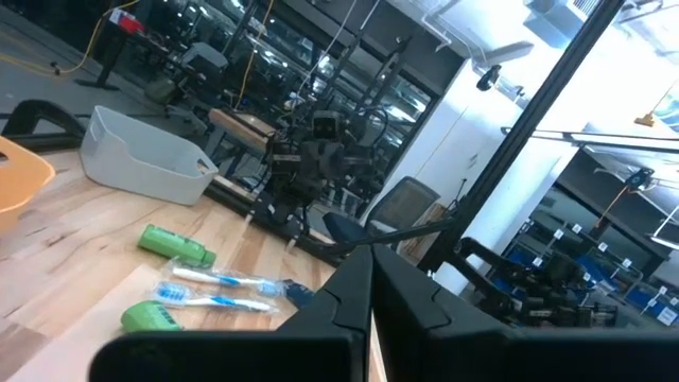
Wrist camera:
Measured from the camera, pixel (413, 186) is 8.8 ft away.
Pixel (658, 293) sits 15.1 ft from the camera.
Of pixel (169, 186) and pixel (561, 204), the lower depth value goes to pixel (169, 186).
